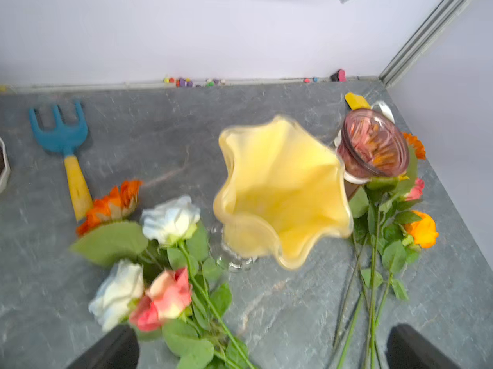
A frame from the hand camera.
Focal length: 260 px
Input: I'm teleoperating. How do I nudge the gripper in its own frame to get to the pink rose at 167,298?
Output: The fingertips will meet the pink rose at 167,298 after a gripper-frame move of 11.2 cm to the left, 17.5 cm down and 17.3 cm forward.
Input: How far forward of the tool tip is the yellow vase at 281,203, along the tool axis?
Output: 23.1 cm more.
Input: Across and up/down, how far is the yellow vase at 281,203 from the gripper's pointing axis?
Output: Aligning the claw with the yellow vase at 281,203 in the gripper frame takes 3.2 cm to the right and 7.9 cm down.
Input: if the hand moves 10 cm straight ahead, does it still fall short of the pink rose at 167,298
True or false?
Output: True
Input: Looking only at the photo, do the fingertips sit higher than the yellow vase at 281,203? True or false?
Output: False.
